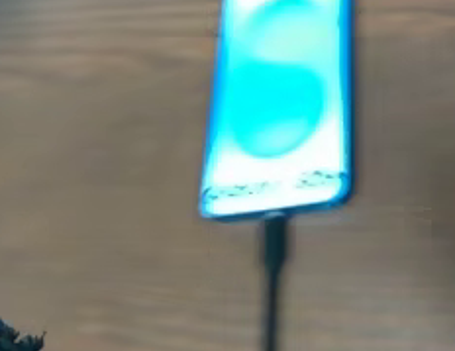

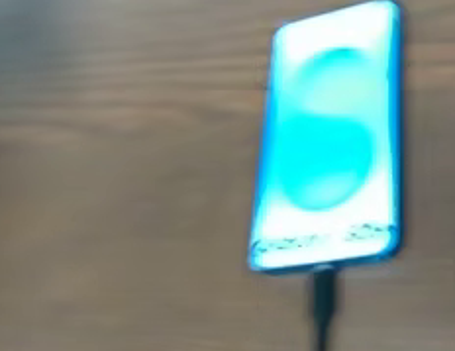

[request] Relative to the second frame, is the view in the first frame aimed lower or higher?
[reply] lower
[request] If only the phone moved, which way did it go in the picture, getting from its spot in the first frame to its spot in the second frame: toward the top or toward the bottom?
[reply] toward the bottom
